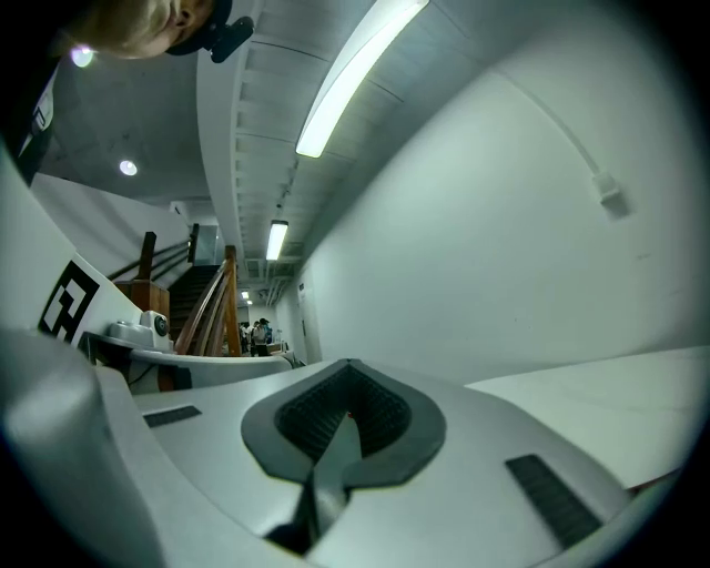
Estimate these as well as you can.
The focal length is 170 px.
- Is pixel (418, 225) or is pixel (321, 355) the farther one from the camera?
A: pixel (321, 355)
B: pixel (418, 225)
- A
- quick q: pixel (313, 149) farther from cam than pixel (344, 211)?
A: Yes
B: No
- B
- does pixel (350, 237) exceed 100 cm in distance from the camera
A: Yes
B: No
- A
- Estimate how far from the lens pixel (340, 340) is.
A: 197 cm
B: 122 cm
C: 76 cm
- A
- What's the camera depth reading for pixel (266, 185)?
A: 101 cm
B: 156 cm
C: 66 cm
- B
